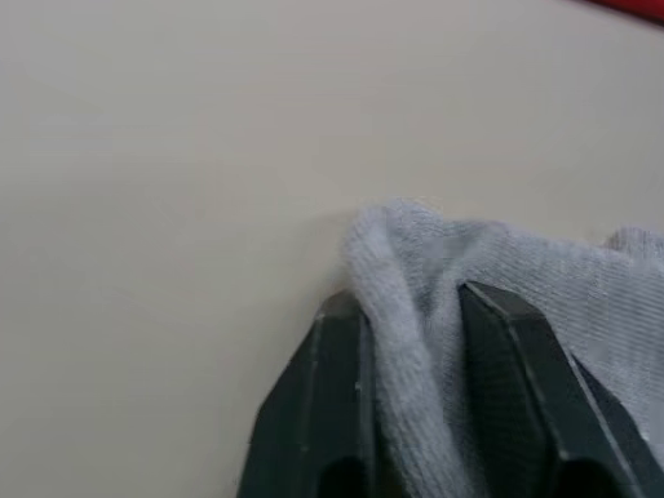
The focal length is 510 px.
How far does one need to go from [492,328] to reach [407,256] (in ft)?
0.092

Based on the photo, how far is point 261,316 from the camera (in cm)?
9.7

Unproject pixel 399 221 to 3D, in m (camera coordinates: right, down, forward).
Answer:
(0.013, -0.006, 0.101)

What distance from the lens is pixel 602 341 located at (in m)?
0.098

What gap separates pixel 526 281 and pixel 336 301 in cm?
4.0

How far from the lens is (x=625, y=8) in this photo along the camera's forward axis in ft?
0.710

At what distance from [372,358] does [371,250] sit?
2.5cm

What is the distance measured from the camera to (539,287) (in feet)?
0.325

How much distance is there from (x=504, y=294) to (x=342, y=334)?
0.102ft

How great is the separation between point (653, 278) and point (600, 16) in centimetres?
16.4

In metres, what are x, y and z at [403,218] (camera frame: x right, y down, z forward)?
(0.014, -0.006, 0.101)

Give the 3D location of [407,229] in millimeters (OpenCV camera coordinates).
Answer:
(15, -4, 100)

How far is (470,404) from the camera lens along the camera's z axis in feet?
0.261

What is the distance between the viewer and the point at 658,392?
0.313ft

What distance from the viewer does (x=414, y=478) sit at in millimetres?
69

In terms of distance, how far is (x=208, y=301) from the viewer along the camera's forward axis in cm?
9.9

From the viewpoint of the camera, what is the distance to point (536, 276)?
0.099 meters

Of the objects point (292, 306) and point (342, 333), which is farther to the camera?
point (292, 306)

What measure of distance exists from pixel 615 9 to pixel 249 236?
21.0cm

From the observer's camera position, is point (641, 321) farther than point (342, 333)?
Yes
